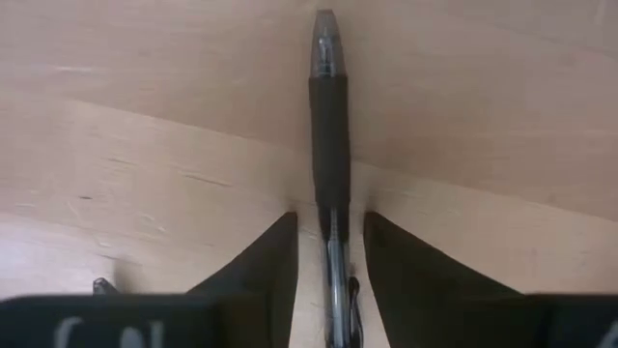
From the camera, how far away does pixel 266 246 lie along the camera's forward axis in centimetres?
7.6

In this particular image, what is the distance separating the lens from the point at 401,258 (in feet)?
0.25

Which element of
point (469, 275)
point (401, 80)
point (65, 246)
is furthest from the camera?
point (65, 246)

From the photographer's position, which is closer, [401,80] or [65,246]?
[401,80]

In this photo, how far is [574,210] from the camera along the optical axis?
0.10 m

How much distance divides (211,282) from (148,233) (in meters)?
0.06

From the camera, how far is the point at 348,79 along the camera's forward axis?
0.278ft

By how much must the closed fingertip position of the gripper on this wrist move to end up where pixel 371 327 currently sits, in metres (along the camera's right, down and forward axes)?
(0.014, 0.041, 0.012)

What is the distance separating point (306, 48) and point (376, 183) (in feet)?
0.14

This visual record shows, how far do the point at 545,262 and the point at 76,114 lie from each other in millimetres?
157

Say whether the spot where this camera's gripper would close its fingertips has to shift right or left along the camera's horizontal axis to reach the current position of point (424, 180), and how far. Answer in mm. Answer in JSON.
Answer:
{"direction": "right", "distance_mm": 25}

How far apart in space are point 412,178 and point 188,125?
0.07 metres

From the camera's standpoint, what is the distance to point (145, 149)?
0.309 ft

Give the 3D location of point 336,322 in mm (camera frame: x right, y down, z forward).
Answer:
(10, 51, 108)

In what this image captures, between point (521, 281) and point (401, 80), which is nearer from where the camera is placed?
point (401, 80)

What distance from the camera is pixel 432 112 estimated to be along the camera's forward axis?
0.288 ft

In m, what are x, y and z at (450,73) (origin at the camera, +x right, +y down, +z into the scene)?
(0.038, -0.026, 0.083)

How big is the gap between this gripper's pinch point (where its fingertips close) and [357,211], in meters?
0.01

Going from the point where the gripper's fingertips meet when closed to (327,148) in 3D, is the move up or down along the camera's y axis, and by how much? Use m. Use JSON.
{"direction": "up", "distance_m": 0.025}

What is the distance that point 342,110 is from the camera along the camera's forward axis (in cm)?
8.3

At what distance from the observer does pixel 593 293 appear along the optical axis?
4.42 inches

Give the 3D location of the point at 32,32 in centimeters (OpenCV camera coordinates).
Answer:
(-7.2, -3.7, 8.2)

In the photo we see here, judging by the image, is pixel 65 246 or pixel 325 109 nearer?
pixel 325 109

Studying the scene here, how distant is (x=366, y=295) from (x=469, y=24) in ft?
0.30

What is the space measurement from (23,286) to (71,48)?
0.307 feet

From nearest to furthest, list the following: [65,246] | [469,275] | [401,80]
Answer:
[469,275] < [401,80] < [65,246]

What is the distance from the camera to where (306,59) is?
0.08m
